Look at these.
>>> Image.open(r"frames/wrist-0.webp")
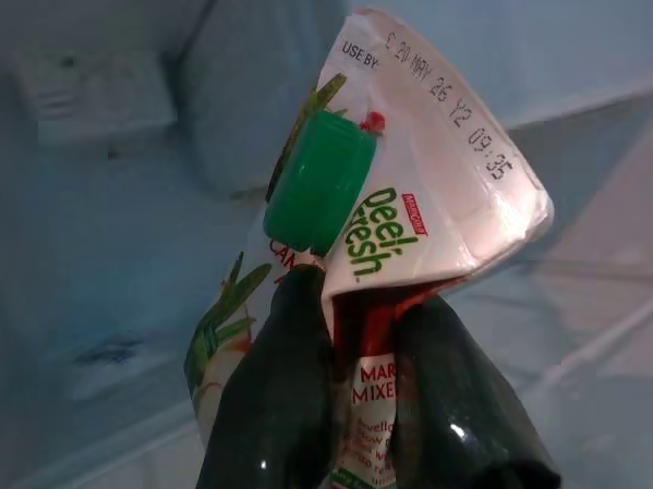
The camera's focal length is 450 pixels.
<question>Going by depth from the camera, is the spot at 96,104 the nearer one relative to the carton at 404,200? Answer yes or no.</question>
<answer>no</answer>
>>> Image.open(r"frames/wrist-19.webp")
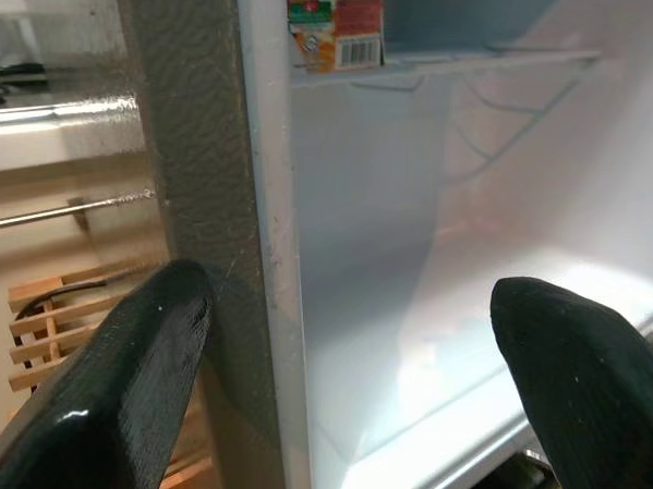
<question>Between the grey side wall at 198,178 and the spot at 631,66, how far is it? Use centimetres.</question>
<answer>38.8</answer>
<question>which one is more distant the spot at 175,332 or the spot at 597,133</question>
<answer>spot at 597,133</answer>
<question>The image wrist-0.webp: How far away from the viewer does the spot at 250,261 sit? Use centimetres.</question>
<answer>10.6</answer>
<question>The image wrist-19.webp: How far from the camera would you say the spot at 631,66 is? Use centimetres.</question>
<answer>34.6</answer>
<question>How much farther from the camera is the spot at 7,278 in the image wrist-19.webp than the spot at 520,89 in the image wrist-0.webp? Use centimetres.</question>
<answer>30.2</answer>
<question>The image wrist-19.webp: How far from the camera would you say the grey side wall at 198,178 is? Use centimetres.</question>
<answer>9.0</answer>
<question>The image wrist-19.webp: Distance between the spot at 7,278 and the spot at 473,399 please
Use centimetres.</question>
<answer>46.5</answer>
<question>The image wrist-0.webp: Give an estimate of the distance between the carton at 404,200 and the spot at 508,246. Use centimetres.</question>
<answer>1.7</answer>
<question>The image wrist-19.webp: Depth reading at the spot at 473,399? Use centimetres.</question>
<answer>28.3</answer>
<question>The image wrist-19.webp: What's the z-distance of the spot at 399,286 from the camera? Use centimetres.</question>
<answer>39.6</answer>
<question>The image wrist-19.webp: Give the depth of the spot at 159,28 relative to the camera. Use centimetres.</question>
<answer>7.7</answer>
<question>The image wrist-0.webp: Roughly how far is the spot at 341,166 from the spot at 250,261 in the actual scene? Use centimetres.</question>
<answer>4.2</answer>
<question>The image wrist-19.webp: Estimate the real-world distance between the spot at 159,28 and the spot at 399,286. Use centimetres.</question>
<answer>34.1</answer>
